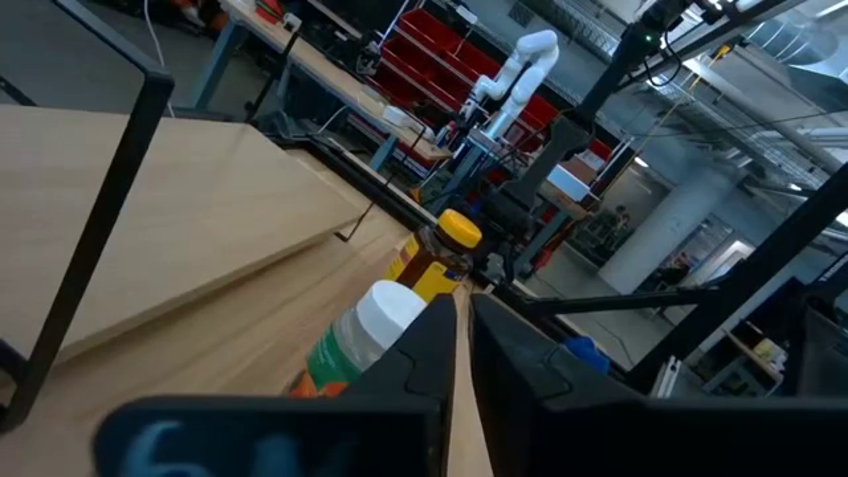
Q: Moving forward 20 cm along where it's aimed, does the hand stay short of the bottle near (431, 265)?
A. No
B. Yes
A: B
